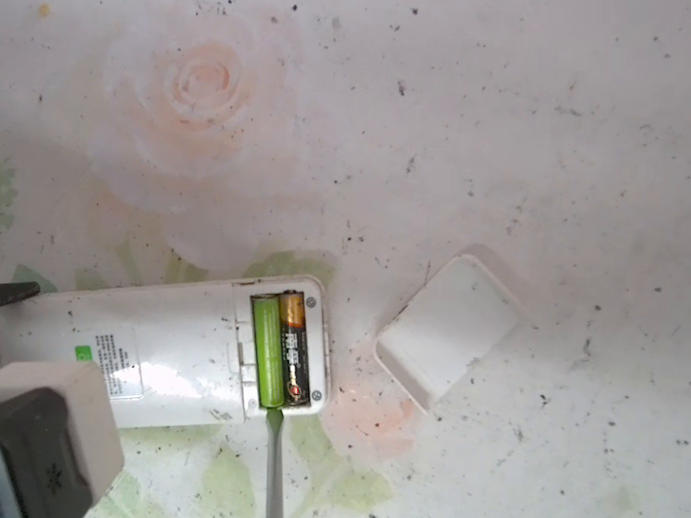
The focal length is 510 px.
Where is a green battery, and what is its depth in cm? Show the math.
Location: (265, 303)
Edges: (264, 295), (273, 408)
Span in pixels = √((273 - 264)² + (408 - 295)²) = 113 px
Physical span ≈ 4.2 cm
Depth = focal length × physical span / span in pixels = 510 × 4.2 / 113 = 19.0 cm
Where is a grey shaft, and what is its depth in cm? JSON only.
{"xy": [275, 423], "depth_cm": 20.7}
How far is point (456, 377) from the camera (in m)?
0.209
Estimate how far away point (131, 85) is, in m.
0.233
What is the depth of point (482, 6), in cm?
21.0
